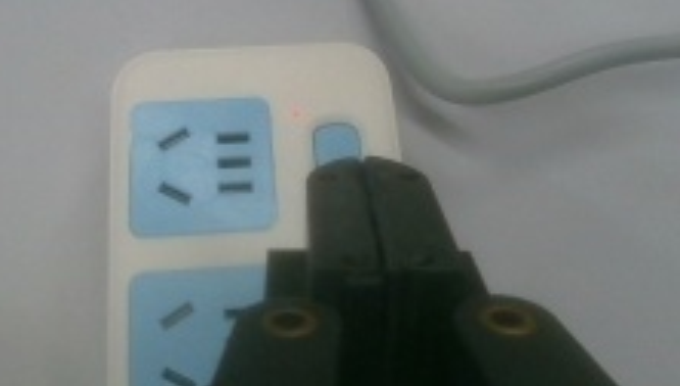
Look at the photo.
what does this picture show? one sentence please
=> a black gripper is positioned over a white and blue power strip, right by its switch.
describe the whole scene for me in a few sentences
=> a white power strip with light blue socket panels and a blue switch lies on a plain greyish surface, with a small red light next to the switch. a black gripper reaches in from the bottom, covering part of the strip and the lower edge of the switch. a grey cable curves across the top right.
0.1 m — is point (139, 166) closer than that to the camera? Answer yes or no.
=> No
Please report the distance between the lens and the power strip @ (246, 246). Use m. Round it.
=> 0.15 m
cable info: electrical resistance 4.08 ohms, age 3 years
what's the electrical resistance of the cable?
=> the cable's resistance is 4.08 ohms.
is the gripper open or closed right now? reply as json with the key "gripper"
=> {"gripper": "closed"}
